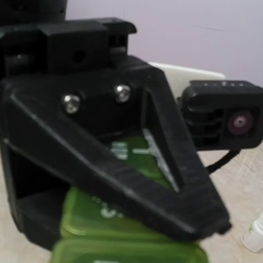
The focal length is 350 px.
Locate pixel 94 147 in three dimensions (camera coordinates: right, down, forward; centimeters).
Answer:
(-1.1, 0.5, 10.2)

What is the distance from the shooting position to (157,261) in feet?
0.272

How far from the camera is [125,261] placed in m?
0.082

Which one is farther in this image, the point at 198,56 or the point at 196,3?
the point at 198,56

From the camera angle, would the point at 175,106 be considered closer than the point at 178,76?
Yes

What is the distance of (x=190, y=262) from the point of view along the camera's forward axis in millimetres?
83

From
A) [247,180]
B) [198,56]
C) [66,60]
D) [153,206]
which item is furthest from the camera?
[198,56]

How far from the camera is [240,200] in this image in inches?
19.55

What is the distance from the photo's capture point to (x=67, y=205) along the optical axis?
0.100 metres

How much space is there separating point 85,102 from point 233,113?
9.0 centimetres

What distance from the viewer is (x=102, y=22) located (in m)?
0.145

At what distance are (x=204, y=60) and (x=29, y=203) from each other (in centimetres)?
71.1

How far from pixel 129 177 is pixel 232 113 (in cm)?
10.0

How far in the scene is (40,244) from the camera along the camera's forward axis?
0.442ft

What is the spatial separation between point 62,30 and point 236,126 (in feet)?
0.345

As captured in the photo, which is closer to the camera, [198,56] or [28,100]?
[28,100]

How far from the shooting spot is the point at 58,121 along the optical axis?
107 mm

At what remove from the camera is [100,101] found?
123 mm

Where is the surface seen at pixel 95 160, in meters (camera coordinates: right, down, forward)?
(-0.010, 0.008, 0.098)

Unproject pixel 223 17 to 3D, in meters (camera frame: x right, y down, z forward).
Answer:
(0.206, -0.256, 0.744)

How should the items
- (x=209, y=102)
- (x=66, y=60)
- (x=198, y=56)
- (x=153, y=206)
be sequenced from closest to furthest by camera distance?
(x=153, y=206), (x=66, y=60), (x=209, y=102), (x=198, y=56)

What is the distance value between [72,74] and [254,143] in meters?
0.113

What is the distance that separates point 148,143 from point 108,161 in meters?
0.031
